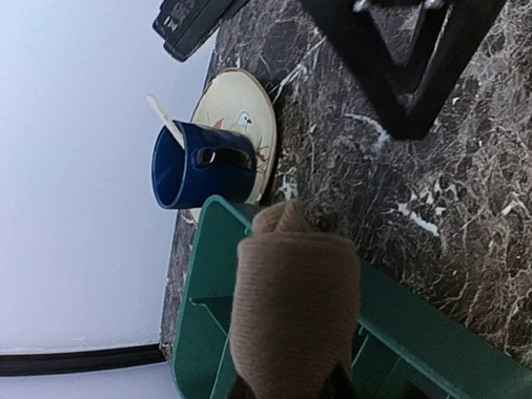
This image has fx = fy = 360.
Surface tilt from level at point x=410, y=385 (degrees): 9
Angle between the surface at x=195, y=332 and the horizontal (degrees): 69
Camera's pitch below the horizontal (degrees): 37
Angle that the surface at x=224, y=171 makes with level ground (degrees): 87
